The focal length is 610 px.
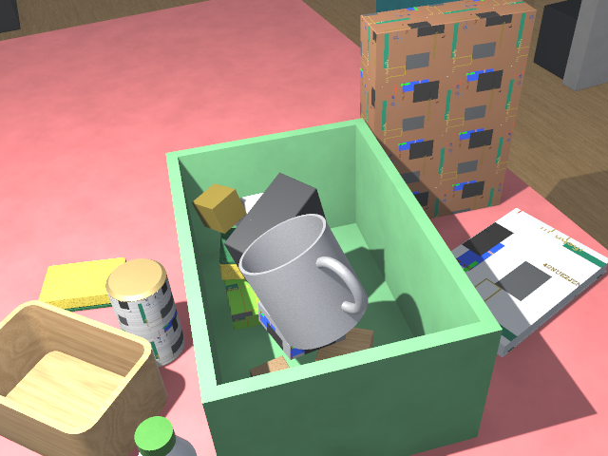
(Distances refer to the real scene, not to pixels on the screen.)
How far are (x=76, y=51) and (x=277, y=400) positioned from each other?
1.209 m

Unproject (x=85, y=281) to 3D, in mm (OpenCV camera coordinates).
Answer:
(-288, 71, 806)

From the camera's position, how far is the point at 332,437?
0.564m

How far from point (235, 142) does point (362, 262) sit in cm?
23.8

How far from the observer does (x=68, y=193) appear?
1008 millimetres

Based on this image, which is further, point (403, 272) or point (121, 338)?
point (403, 272)

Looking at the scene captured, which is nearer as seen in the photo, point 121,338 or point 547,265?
point 121,338

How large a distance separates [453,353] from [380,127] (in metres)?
0.351

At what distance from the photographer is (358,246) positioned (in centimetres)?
86.5

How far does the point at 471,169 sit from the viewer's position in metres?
0.866

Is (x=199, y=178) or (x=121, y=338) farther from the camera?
(x=199, y=178)

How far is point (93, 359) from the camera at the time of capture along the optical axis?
2.365 ft

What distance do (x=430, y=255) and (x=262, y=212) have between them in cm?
17.9

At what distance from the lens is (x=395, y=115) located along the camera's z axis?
0.779 meters

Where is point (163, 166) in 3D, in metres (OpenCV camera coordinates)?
(-0.241, -0.105, 1.053)

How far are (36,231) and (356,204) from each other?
489 millimetres

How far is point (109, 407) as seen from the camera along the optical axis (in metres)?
0.588

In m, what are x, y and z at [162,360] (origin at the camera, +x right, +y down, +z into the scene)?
(-0.165, 0.155, 0.717)

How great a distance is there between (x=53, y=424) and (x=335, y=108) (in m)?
0.786

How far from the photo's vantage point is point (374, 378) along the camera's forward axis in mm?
523

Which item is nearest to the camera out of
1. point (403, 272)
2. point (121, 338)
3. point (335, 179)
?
point (121, 338)

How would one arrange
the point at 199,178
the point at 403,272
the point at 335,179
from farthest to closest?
the point at 335,179, the point at 199,178, the point at 403,272

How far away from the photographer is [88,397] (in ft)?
2.281
